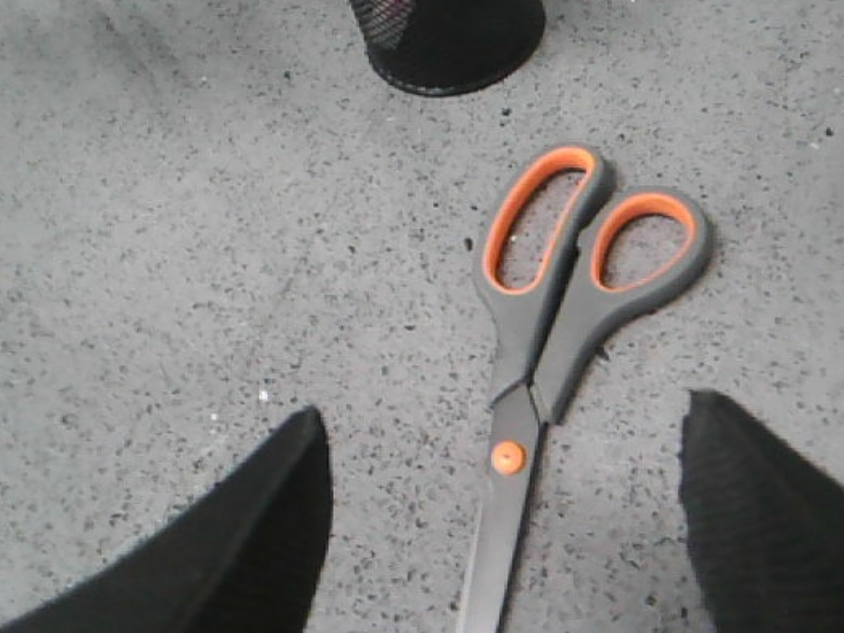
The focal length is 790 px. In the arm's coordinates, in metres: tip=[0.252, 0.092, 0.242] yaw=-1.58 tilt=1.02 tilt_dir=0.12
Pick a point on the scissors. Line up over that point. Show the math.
Scissors: at (553, 319)
Spot straight below the gripper: (608, 631)
Offset right in the image ≈ -0.008 m
Offset up in the image ≈ 0.093 m
Image right, in the arm's axes = (cos(yaw), sin(yaw)) = (cos(-1.58), sin(-1.58)) = (-0.009, -1.000)
Image up, in the arm's axes = (-sin(yaw), cos(yaw)) = (1.000, -0.009)
Move = offset right * image right + offset up * image up = -0.008 * (-0.009, -1.000) + 0.093 * (1.000, -0.009) = (0.093, 0.007) m
New position = tip + move = (0.252, 0.092) + (0.093, 0.007) = (0.345, 0.099) m
Length of the move = sqrt(0.093^2 + 0.007^2) = 0.093 m
Already lined up (within 0.02 m)? 0.093 >= 0.02, so no
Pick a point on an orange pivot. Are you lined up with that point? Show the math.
Orange pivot: at (509, 455)
Spot straight below the gripper: (608, 631)
Offset right in the image ≈ -0.024 m
Offset up in the image ≈ 0.048 m
Image right, in the arm's axes = (cos(yaw), sin(yaw)) = (cos(-1.58), sin(-1.58)) = (-0.009, -1.000)
Image up, in the arm's axes = (-sin(yaw), cos(yaw)) = (1.000, -0.009)
Move = offset right * image right + offset up * image up = -0.024 * (-0.009, -1.000) + 0.048 * (1.000, -0.009) = (0.048, 0.024) m
New position = tip + move = (0.252, 0.092) + (0.048, 0.024) = (0.300, 0.116) m
Length of the move = sqrt(0.048^2 + 0.024^2) = 0.054 m
Lined up (within 0.02 m)? 0.054 >= 0.02, so no
